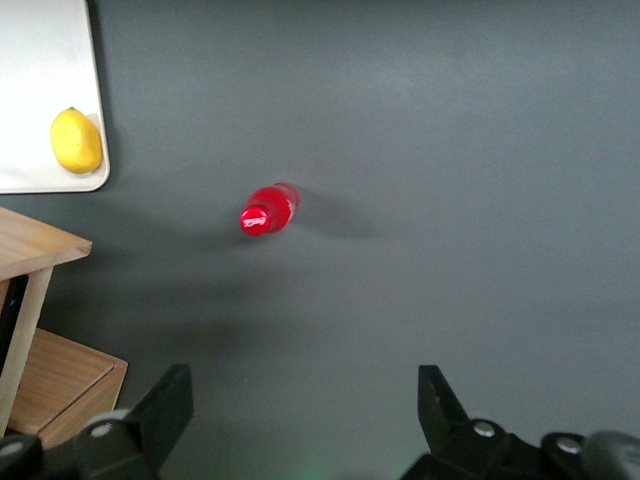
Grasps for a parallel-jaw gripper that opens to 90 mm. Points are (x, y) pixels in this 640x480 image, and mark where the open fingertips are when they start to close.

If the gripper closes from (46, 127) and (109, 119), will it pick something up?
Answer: Yes

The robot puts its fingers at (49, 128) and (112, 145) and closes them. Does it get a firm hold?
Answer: Yes

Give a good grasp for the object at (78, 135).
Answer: [[75, 106], [86, 175]]

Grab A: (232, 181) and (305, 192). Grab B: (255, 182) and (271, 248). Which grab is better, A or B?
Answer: B

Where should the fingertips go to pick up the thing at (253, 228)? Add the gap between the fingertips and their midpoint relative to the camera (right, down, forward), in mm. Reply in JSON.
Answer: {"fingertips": [[248, 192], [283, 235]], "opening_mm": 55, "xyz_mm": [-59, -26, 389]}

